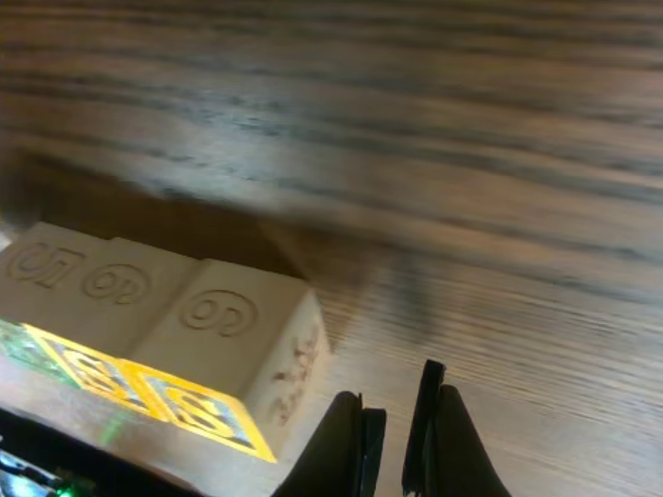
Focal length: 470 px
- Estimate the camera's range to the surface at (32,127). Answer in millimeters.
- 115 mm
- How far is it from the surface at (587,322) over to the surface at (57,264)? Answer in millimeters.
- 123 mm
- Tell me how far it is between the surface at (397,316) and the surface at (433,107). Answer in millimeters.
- 52 mm
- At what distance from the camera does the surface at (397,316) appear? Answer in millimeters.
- 104 mm
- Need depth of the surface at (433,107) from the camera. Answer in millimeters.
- 66 mm
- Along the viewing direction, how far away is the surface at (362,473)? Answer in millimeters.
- 64 mm
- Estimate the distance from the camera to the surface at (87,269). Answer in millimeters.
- 119 mm
